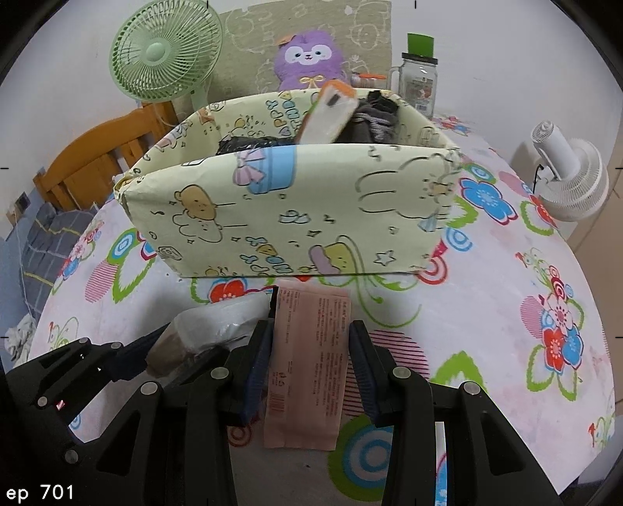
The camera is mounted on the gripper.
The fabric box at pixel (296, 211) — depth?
0.117 metres.
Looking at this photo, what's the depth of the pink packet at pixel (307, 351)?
0.115 metres.
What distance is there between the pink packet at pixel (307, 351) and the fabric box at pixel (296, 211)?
0.070 metres.
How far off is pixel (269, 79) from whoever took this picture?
0.434 metres.
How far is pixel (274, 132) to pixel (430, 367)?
0.242 metres.
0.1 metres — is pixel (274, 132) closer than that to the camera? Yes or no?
No.
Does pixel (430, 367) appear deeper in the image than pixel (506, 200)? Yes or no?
No.
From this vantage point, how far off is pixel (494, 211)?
0.202 metres.
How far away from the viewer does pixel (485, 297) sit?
0.146 metres.
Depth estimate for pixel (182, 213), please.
0.116 metres.
